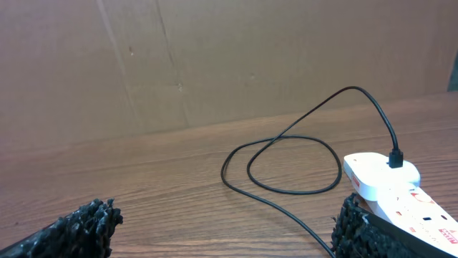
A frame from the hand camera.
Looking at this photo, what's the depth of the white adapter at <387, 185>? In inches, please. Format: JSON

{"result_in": 10.7}

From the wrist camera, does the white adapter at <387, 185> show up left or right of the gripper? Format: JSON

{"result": "right"}

